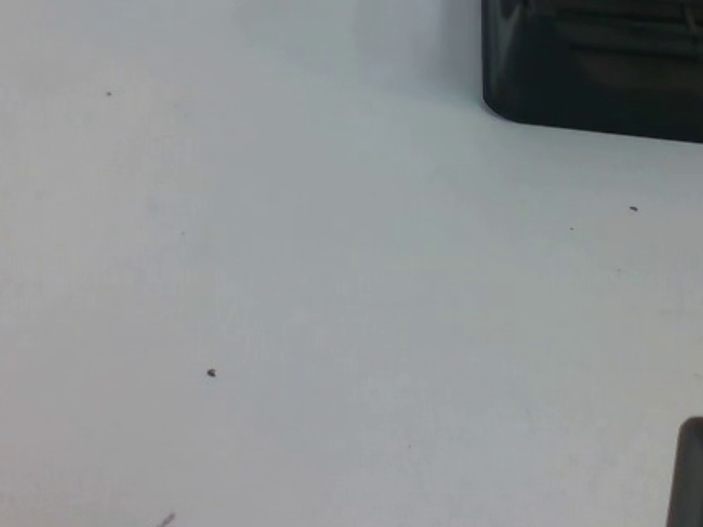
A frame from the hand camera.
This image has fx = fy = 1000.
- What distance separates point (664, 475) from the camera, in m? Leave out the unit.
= 0.270
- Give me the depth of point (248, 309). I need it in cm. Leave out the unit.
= 31.8
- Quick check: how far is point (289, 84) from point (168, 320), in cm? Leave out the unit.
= 13.6
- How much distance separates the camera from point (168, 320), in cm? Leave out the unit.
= 31.4
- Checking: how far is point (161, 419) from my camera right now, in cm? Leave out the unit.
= 28.7
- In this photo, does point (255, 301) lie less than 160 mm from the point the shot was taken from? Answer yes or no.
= No
